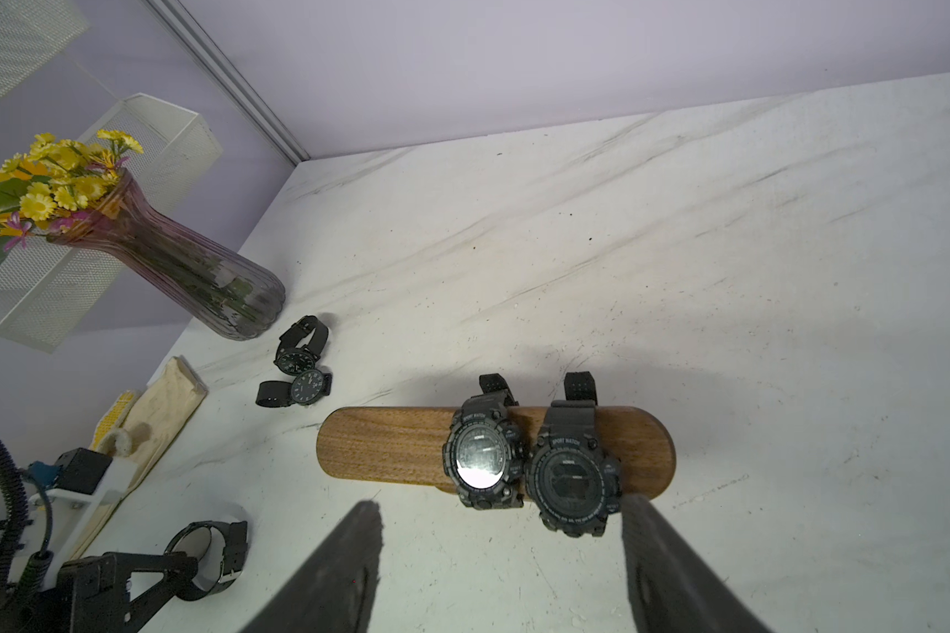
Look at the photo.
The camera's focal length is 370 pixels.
Q1. Between the black watch at x=295, y=360 and the wooden stand at x=372, y=443, which lies closer to the gripper fingers?
A1. wooden stand

